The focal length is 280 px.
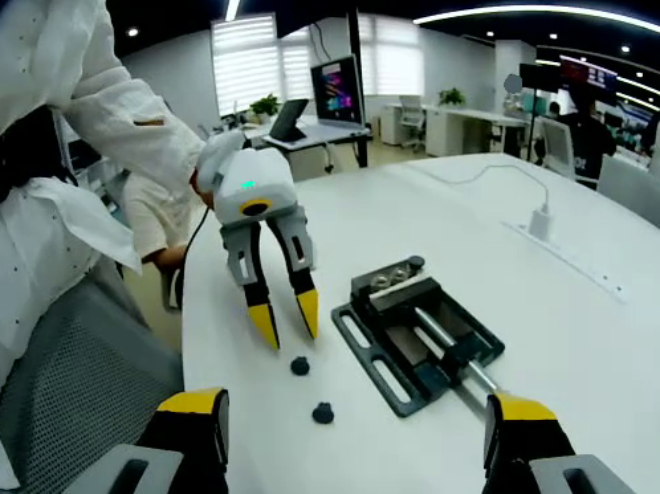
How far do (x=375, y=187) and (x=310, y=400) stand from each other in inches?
21.48

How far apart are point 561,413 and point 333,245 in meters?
0.398

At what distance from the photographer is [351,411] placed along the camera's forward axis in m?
0.217

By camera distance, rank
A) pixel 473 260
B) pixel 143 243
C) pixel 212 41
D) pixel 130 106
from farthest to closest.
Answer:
1. pixel 212 41
2. pixel 143 243
3. pixel 473 260
4. pixel 130 106

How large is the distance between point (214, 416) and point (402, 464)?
0.155m

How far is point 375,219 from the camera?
526 millimetres

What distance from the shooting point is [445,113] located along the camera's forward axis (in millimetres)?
3248

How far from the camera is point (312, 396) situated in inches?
9.21

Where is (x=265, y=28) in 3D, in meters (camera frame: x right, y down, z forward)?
(-1.083, -3.497, 3.415)

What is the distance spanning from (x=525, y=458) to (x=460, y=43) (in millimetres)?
6673

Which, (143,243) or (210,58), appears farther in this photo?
(210,58)

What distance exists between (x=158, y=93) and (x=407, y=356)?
4.685 meters

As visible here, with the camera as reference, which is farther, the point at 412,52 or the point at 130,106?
the point at 412,52

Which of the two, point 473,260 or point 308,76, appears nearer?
point 473,260

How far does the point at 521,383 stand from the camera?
0.207 metres

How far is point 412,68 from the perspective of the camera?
435.9cm

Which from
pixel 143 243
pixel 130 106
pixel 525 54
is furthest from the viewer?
pixel 525 54

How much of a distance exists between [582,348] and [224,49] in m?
4.875

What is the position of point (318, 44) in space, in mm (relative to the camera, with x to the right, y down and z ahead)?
(-244, -3379, 3805)

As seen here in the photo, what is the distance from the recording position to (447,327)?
254mm

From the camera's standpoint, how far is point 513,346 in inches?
9.71

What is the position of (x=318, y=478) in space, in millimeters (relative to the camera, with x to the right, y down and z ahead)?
(-12, 180, 165)

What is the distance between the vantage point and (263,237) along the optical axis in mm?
506
